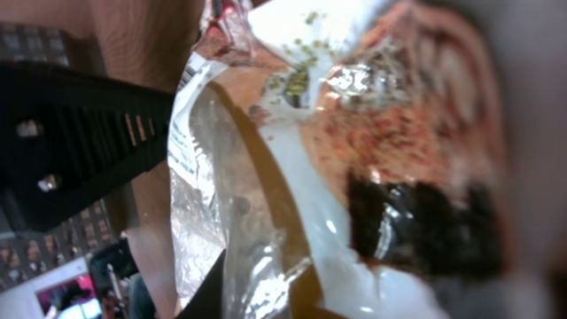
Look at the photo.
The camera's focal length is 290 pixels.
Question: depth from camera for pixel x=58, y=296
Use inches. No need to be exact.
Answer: Roughly 100 inches.

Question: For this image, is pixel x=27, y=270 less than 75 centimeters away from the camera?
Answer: yes

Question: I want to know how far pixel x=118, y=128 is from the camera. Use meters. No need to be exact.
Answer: Roughly 0.12 meters.

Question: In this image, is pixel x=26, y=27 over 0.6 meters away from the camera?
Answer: no

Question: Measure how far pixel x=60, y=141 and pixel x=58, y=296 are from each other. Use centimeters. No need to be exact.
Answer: Estimated: 333 centimeters.

